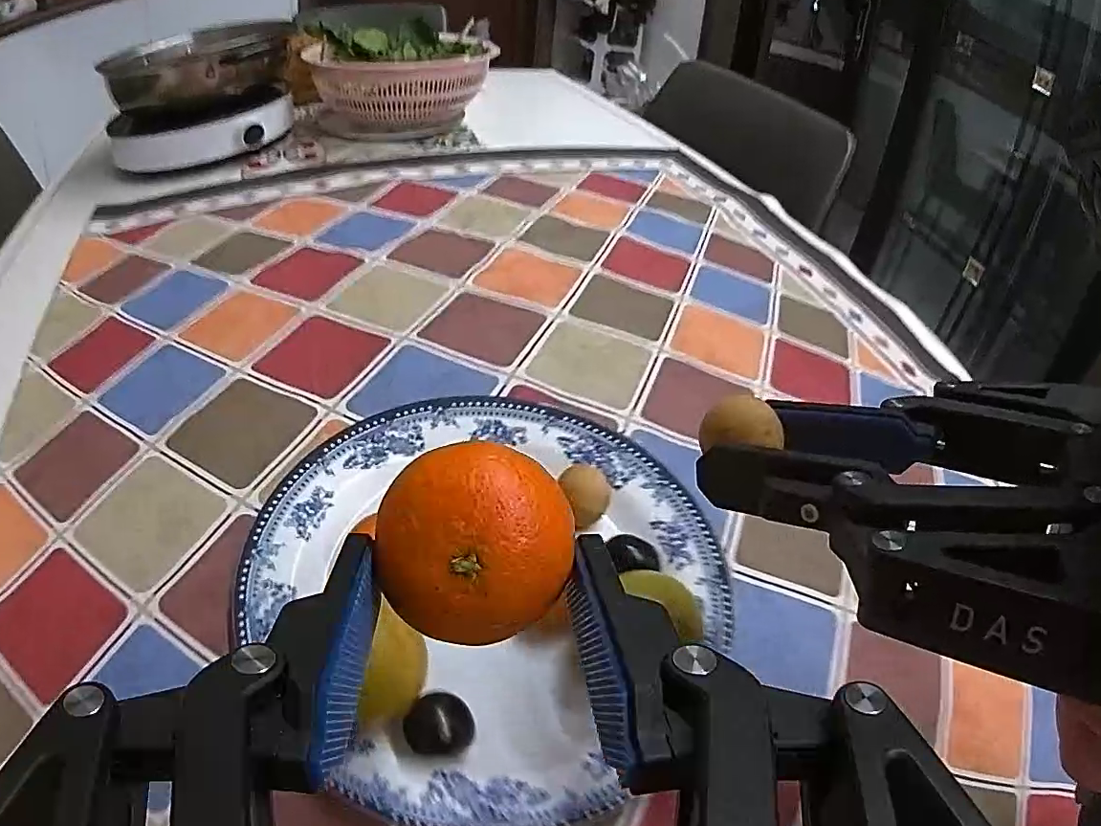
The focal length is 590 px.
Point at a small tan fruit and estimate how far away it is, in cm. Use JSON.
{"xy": [587, 491], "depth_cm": 26.6}
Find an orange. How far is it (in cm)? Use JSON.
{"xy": [476, 525], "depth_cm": 10.1}
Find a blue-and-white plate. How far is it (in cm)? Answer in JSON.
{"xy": [535, 771], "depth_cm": 18.6}
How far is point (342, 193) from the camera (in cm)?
54.6
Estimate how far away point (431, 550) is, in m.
0.101
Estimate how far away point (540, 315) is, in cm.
40.5
